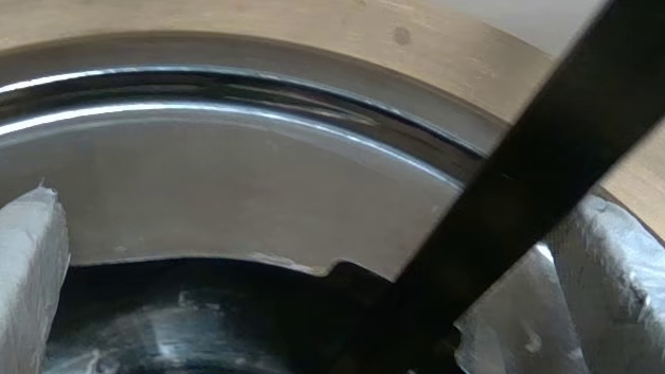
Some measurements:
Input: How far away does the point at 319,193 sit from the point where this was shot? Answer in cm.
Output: 15.9 cm.
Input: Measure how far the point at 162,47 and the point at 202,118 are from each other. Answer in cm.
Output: 2.1 cm.
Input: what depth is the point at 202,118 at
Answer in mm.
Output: 164 mm.
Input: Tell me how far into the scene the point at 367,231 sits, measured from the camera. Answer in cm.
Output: 15.6 cm.
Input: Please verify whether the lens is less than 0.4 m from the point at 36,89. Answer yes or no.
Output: Yes.
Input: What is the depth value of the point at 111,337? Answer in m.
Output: 0.133 m.
